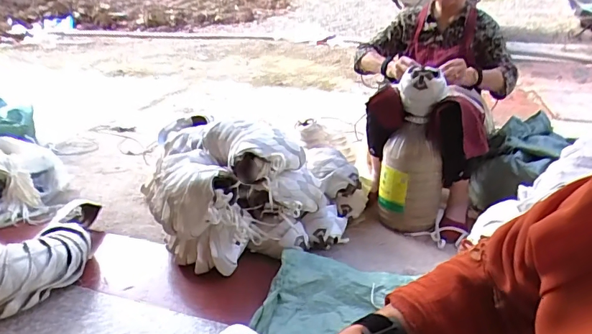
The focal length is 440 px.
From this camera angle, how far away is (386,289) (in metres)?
1.119

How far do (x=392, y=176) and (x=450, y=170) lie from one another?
0.196 metres

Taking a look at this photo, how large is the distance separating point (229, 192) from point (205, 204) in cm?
7.2

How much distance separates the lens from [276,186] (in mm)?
1234

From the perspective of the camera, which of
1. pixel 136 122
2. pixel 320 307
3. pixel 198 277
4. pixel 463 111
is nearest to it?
pixel 320 307

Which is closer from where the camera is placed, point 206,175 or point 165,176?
point 206,175

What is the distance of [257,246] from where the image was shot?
1264 mm

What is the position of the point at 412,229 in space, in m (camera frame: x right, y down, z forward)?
(0.398, 0.216, 1.499)

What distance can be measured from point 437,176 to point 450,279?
1112 mm

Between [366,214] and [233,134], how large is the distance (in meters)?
0.565

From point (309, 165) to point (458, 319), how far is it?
113.0cm

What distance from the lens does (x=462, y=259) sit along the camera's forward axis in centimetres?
41.0

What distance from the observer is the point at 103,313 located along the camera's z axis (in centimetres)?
109.9

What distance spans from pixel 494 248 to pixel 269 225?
37.45 inches

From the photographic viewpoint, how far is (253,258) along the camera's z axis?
1.265 m

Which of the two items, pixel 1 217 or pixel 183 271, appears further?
pixel 1 217

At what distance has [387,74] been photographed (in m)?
1.648

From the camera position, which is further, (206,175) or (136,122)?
(136,122)

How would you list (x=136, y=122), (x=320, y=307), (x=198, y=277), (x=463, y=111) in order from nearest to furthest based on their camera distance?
(x=320, y=307) → (x=198, y=277) → (x=463, y=111) → (x=136, y=122)

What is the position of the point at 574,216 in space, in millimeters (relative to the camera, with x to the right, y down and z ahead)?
(169, 30, 266)

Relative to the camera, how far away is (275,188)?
123.4cm

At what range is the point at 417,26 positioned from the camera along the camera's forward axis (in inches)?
69.28

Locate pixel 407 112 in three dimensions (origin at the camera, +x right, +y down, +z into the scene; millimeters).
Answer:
(370, -181, 1455)
